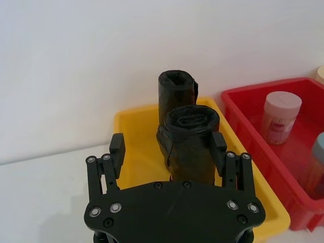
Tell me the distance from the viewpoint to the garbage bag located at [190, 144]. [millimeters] About 166mm
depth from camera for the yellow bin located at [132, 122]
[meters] About 0.367m
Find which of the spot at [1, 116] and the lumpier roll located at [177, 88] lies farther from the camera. The spot at [1, 116]
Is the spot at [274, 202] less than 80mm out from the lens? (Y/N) N
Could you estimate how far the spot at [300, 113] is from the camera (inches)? About 15.6in
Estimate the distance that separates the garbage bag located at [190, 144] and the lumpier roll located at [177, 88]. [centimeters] About 7.8cm
